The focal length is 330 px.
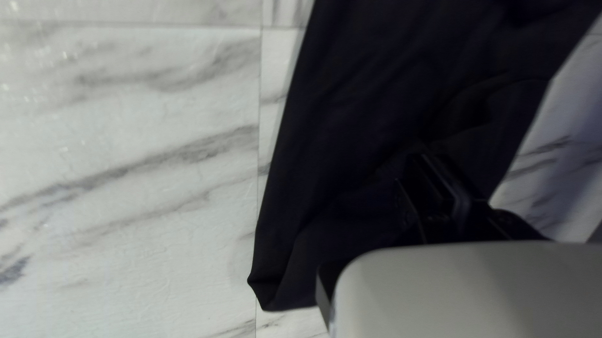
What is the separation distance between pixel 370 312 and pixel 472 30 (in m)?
0.21

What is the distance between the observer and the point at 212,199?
0.736ft

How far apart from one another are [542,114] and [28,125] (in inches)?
14.62

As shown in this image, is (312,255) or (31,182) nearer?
(31,182)

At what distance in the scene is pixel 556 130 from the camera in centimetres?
30.4

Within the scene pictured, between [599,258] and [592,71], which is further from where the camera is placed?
[592,71]

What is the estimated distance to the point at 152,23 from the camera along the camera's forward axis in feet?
0.52

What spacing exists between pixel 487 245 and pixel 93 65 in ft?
0.58

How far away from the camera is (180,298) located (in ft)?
0.86

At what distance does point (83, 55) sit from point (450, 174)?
0.17 metres

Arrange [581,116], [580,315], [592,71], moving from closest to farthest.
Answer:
[580,315]
[592,71]
[581,116]

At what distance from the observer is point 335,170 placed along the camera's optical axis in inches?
9.01

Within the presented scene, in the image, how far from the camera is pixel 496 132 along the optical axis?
239 mm

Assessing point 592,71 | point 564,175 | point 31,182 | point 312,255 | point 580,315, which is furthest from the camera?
point 564,175

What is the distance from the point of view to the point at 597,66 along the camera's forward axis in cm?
27.6

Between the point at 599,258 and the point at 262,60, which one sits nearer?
the point at 599,258

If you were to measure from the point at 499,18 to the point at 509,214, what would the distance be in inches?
6.18

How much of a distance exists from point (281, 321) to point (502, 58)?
290mm

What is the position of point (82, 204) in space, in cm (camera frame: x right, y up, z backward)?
(-12.4, -2.0, -19.7)

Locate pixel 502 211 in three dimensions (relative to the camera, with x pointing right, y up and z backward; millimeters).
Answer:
(74, -14, -116)

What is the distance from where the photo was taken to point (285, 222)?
0.787 ft

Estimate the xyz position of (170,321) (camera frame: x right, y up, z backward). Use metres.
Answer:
(-0.100, -0.125, -0.273)

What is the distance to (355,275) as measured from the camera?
75mm
